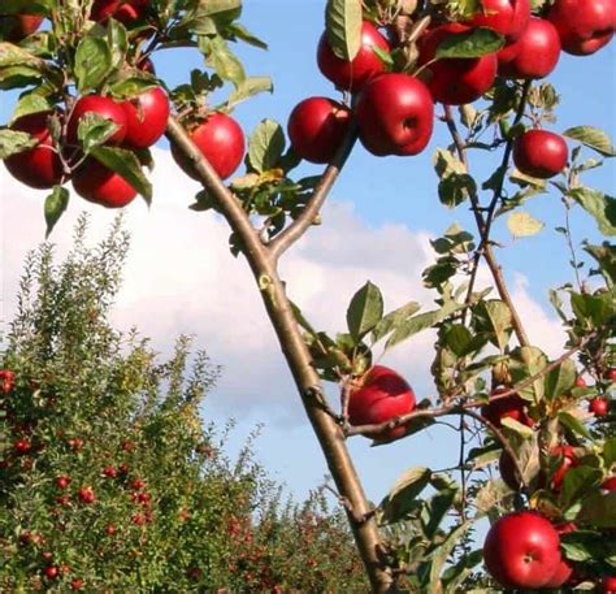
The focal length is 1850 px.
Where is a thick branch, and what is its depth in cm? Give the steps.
Location: (316, 196)
Endpoints: (276, 258), (356, 126)
Size in the image = √((356 − 276)² + (258 − 126)²) = 154 px
Actual size ≈ 14.4 cm
Distance from the camera = focal length × actual size / size in the image = 1850 × 14.4 / 154 = 173.0 cm
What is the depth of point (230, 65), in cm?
173.8
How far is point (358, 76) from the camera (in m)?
1.800
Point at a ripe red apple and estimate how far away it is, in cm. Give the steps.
Location: (395, 115)
Endpoints: (395, 73), (395, 154)
Size in the image = 154 − 73 = 81 px
Actual size ≈ 7.5 cm
Distance from the camera = focal length × actual size / size in the image = 1850 × 7.5 / 81 = 171.3 cm
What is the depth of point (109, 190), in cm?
164.1
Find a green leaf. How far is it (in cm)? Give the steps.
Location: (469, 44)
Endpoints: (437, 50), (502, 38)
Size in the image = √((502 − 437)² + (50 − 38)²) = 66 px
Actual size ≈ 6.1 cm
Distance from the camera = focal length × actual size / size in the image = 1850 × 6.1 / 66 = 171.0 cm
